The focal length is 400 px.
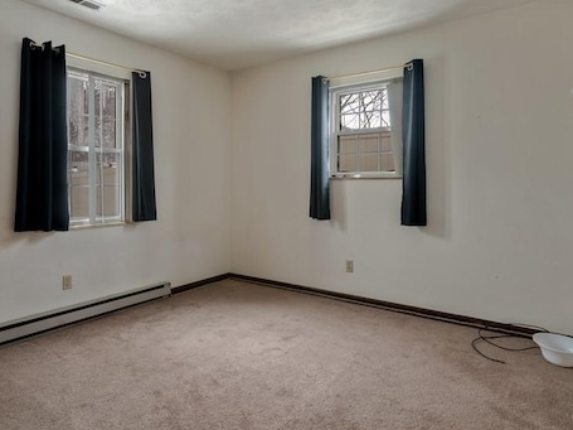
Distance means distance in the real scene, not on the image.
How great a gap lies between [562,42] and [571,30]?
9 centimetres

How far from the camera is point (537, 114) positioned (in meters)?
3.06

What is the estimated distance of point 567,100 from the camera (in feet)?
9.69

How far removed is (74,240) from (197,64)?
7.72 feet

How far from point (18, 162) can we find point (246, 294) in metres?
2.46

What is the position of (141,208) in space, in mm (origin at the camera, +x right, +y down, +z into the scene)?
(-1412, -67, 3832)

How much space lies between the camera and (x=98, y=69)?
3.49 meters

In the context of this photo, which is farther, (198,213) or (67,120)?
(198,213)

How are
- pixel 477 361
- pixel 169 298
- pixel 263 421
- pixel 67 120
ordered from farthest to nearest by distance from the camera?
pixel 169 298 → pixel 67 120 → pixel 477 361 → pixel 263 421

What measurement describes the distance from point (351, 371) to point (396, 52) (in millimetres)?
2828

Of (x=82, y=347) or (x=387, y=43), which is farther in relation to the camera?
(x=387, y=43)

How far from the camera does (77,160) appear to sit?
347 cm

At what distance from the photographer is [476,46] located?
328cm

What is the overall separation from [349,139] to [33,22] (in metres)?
2.99

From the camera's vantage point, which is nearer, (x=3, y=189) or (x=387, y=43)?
(x=3, y=189)

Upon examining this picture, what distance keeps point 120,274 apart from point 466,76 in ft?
11.8

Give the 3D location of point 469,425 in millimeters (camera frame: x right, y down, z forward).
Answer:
(887, 1019, 2037)

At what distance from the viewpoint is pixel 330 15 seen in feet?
10.7

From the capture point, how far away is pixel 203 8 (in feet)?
10.1

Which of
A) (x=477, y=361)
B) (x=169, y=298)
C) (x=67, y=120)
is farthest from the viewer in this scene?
(x=169, y=298)

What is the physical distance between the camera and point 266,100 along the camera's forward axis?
4.63 m

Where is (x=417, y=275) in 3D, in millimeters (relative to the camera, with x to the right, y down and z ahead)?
(1198, 546, 3733)

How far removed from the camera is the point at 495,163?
3262 mm
